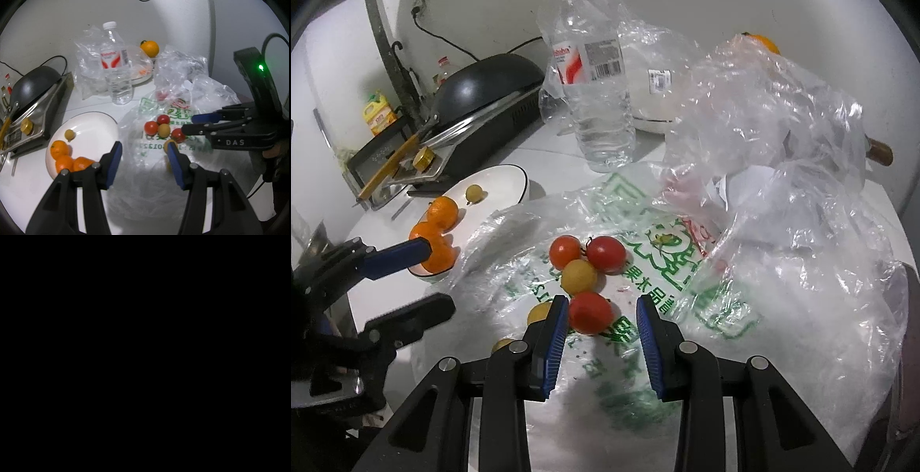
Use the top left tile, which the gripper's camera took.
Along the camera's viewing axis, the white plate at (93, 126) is 23 centimeters out.
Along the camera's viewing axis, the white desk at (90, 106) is 32 centimeters out.
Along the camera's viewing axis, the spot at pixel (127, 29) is 44 centimeters out.
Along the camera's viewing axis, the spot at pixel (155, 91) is 26 centimeters out.
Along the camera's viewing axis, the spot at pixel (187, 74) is 26 centimeters out.
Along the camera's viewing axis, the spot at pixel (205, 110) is 25 centimeters out.
